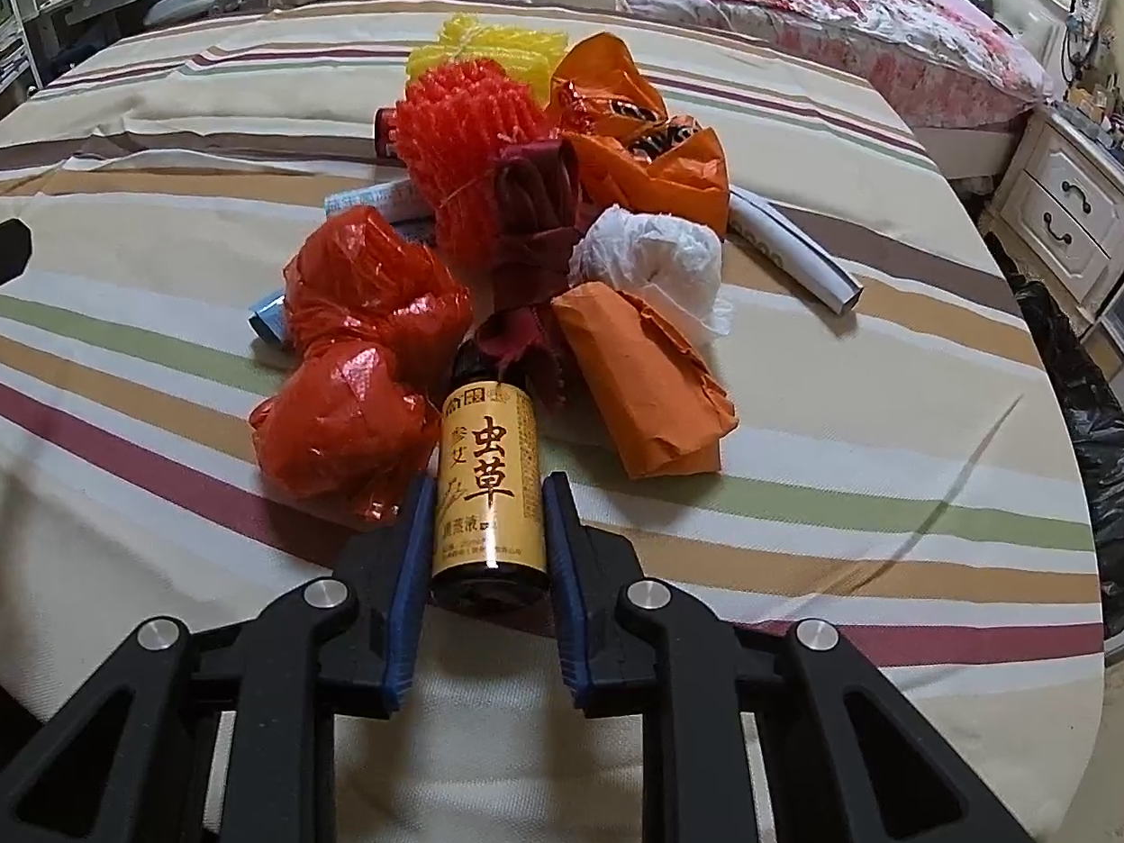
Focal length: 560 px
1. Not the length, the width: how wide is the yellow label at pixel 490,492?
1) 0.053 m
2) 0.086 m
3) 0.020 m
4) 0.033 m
3
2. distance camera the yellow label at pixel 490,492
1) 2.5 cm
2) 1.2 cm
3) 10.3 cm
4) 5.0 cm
3
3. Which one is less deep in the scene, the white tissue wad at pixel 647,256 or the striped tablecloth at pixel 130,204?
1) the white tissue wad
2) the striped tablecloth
1
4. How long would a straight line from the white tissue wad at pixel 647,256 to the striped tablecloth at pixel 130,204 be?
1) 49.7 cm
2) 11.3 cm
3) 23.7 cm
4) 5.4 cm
3
